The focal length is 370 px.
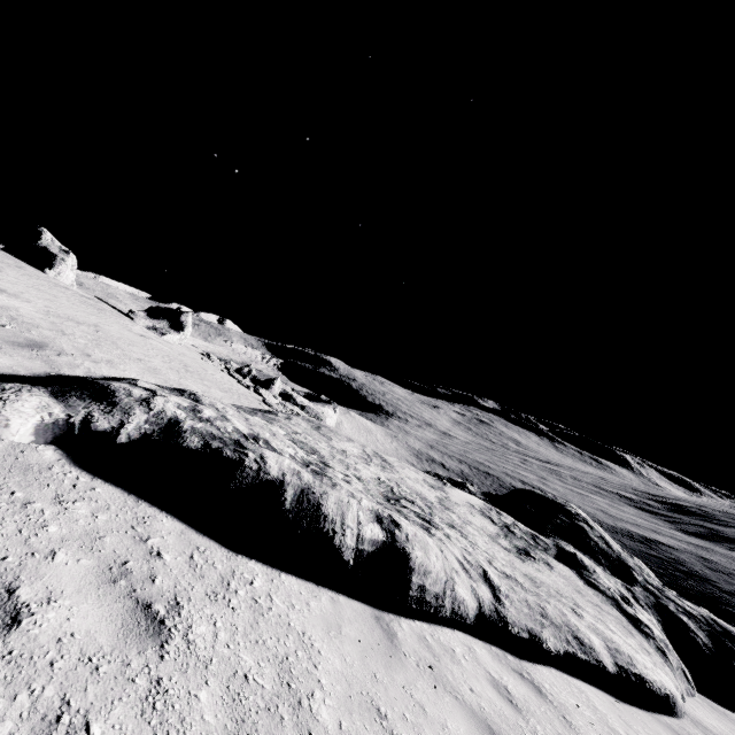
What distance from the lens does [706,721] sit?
28.0ft

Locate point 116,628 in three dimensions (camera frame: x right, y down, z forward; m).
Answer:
(-1.98, 2.06, 2.90)

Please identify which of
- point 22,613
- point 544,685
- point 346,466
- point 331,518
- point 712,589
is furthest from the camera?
point 712,589

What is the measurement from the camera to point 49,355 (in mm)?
7406

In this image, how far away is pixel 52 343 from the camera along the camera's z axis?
8.13 meters

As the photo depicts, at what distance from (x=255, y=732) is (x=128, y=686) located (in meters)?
0.99

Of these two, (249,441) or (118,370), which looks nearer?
(249,441)

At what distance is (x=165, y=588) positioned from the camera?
354 cm

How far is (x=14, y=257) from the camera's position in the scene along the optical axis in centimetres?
1775

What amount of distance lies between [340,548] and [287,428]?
7020 millimetres

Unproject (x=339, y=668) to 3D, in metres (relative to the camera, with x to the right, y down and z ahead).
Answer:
(-0.29, 3.13, 3.81)

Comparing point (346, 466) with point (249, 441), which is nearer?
point (249, 441)

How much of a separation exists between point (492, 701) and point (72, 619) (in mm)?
4992

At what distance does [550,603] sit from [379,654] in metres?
6.05

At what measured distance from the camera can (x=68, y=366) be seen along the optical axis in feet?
24.3

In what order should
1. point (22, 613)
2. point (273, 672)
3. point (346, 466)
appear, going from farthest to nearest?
point (346, 466) → point (273, 672) → point (22, 613)

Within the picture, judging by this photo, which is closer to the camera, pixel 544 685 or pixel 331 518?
pixel 331 518

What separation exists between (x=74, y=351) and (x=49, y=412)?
4820 millimetres

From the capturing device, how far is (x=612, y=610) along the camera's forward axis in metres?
10.9

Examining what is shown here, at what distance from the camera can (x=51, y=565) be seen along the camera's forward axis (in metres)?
3.09

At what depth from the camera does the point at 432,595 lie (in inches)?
234

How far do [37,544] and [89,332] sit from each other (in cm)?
991

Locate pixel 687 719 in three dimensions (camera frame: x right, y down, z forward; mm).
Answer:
(6922, 7618, 7953)
